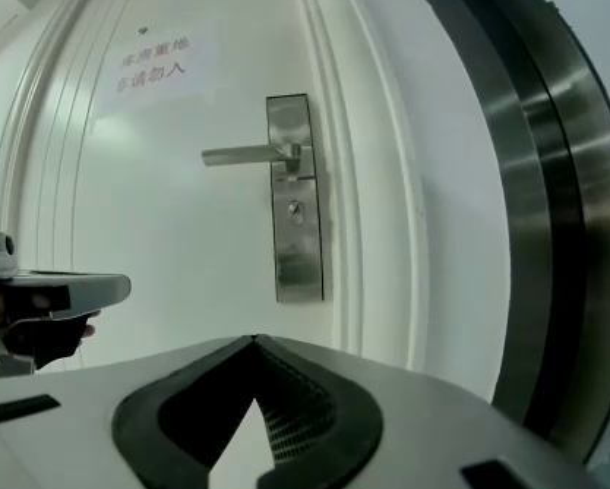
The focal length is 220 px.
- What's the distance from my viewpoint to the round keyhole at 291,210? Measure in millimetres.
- about 323 mm
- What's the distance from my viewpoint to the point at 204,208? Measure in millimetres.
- about 325 mm
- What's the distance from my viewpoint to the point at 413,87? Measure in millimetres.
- about 292 mm
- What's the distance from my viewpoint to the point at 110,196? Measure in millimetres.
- about 308 mm
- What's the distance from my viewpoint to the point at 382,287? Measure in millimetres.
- about 294 mm
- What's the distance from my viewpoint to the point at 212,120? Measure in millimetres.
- about 327 mm
